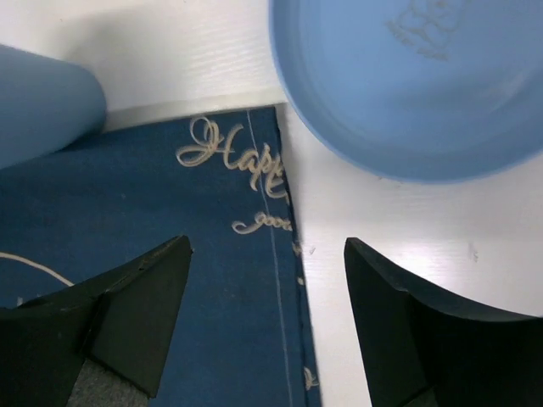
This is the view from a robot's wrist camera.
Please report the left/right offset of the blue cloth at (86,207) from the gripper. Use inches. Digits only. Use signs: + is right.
-6.3
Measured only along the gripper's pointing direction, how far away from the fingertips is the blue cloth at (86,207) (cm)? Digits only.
9.7
